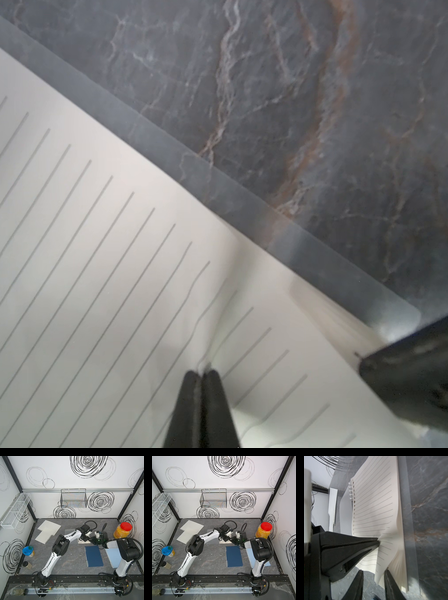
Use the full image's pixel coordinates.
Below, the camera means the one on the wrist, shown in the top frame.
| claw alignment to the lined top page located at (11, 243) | Left 6 cm, up 4 cm |
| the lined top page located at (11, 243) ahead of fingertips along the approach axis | 2 cm |
